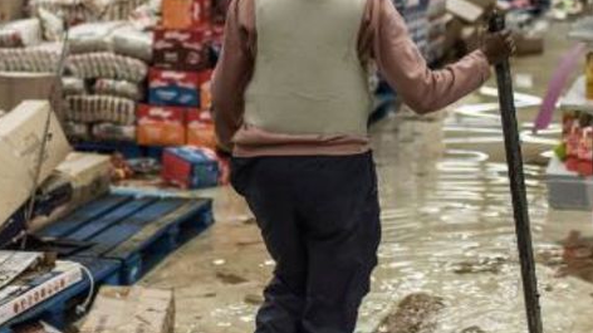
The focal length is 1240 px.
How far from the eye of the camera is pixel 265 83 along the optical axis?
10.4 ft

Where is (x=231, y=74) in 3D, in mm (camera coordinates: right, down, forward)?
(-172, -244, 3291)

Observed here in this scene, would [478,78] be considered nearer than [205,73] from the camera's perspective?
Yes

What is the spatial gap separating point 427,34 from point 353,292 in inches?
316

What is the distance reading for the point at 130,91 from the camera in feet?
25.7

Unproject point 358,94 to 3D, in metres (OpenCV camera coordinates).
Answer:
(0.16, -0.18, 3.16)

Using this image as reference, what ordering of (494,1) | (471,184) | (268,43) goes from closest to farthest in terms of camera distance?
(268,43) → (471,184) → (494,1)

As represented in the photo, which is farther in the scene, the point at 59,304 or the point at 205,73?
the point at 205,73

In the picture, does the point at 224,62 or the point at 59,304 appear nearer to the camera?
the point at 224,62

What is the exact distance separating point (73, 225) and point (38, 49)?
229 cm

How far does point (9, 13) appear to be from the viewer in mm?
8187

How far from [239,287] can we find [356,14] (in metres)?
2.40

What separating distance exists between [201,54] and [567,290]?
10.5 ft

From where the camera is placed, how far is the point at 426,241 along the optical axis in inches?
240

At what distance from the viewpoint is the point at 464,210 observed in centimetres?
677

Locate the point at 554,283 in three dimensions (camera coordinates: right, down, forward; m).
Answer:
(1.10, 0.50, 5.36)

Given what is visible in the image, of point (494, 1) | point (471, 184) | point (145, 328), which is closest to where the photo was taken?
point (145, 328)

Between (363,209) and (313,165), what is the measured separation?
19 centimetres

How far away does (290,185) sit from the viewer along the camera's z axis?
3.14 meters

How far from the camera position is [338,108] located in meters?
3.11

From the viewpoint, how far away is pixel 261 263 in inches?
223

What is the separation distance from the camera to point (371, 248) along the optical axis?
3239 mm

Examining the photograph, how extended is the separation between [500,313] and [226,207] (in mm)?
2226
